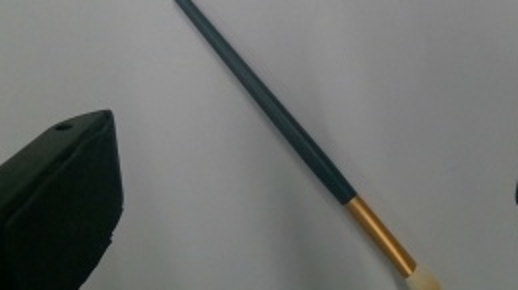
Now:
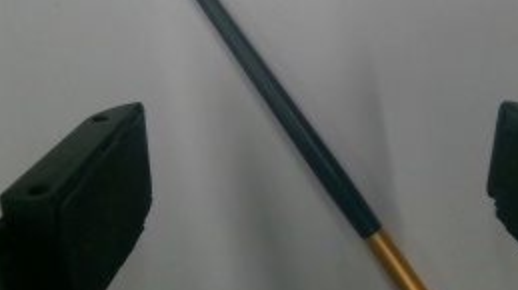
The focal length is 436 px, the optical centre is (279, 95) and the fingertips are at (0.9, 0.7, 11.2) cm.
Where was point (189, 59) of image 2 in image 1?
[193, 75]
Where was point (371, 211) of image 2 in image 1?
[348, 182]
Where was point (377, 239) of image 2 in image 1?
[354, 204]
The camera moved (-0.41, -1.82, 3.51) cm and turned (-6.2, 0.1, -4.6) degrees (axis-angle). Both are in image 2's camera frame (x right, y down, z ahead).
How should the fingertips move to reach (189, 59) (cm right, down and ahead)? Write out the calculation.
In image 1: (193, 75)
Lens distortion: small
With the camera's turn undone = (193, 75) rotated by (6.2, -0.1, 4.6) degrees = (195, 20)
Disparity in y = 20 - 59 = -39 px
Pixels from centre = 20 - 95 = -75 px
Depth = (focal length * move down - pixels from centre * move ahead) / disparity = (436 * (-1.82) - (-75) * 3.51) / (-39) = (-793.52 - (-263.25)) / (-39) = -530.27 / (-39) = 13.6 cm
Right of the camera = (x - centre x) * depth / focal length = (189 - 279) * 13.6 / 436 = -2.8 cm
Down from the camera = (y - centre y) * depth / focal length = (59 - 95) * 13.6 / 436 = -1.1 cm
Offset = (right, down, depth) - fingertips = (-2.8, -1.1, 13.6) - (0.9, 0.7, 11.2) = (-3.7, -1.8, 2.4) cm
Is that point where the fingertips would close? no
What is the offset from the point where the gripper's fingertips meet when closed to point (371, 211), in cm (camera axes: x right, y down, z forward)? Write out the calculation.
In image 1: (348, 182)
Lens distortion: small
With the camera's turn undone = (348, 182) rotated by (6.2, -0.1, 4.6) degrees = (341, 139)
Disparity in y = 139 - 211 = -72 px
Pixels from centre = 139 - 95 = 44 px
Depth = (focal length * move down - pixels from centre * move ahead) / disparity = (436 * (-1.82) - 44 * 3.51) / (-72) = (-793.52 - 154.44) / (-72) = -947.96 / (-72) = 13.2 cm
Right of the camera = (x - centre x) * depth / focal length = (371 - 279) * 13.2 / 436 = 2.8 cm
Down from the camera = (y - centre y) * depth / focal length = (211 - 95) * 13.2 / 436 = 3.5 cm
Offset = (right, down, depth) - fingertips = (2.8, 3.5, 13.2) - (0.9, 0.7, 11.2) = (1.9, 2.8, 2.0) cm
Is that point where the fingertips would close? no
